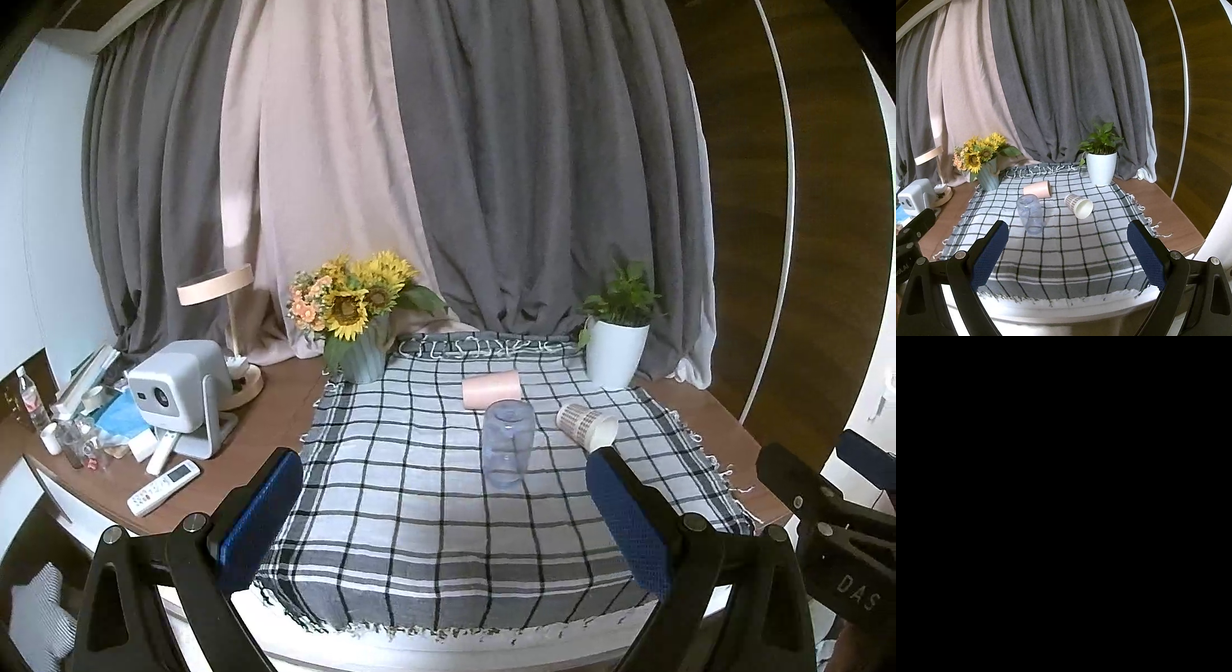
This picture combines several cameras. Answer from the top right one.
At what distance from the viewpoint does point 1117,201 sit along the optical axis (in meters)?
0.585

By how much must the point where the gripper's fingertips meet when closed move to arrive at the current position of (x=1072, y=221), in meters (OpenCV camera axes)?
(0.024, 0.134, 0.390)

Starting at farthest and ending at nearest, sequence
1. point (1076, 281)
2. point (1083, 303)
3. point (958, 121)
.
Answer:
point (958, 121), point (1083, 303), point (1076, 281)

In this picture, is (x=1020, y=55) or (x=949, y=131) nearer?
(x=1020, y=55)

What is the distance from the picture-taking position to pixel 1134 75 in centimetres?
55.0

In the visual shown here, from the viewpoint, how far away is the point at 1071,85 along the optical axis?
25.46 inches

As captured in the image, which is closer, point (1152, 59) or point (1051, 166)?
point (1152, 59)

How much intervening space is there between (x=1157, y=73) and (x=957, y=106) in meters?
0.979

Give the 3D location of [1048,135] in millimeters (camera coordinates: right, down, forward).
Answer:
(-79, -166, 793)

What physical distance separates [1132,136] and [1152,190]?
25.7 centimetres

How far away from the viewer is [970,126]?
72.2cm

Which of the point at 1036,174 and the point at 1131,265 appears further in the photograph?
the point at 1036,174

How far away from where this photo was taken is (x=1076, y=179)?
78.5 cm

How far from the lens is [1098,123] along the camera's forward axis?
2.381 ft

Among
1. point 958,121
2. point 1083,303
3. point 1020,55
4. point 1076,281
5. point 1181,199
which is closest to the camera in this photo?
point 1076,281

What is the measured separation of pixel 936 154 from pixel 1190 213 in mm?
1128

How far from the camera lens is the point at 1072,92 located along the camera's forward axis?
71.6cm

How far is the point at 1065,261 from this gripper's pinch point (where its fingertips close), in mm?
314

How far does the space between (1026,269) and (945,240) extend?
357mm

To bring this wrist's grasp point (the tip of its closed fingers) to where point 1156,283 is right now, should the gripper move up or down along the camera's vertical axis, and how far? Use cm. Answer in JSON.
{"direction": "down", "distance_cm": 1.8}

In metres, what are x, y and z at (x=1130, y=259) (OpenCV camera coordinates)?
(0.174, 0.240, 0.343)

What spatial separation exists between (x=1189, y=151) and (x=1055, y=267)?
569 mm

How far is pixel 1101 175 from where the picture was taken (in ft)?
2.229

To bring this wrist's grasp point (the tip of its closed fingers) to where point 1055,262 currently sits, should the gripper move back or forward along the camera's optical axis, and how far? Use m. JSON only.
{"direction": "forward", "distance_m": 0.241}

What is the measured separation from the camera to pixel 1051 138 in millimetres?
803

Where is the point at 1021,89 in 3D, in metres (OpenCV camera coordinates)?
(-0.199, -0.364, 0.657)

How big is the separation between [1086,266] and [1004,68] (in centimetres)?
88.3
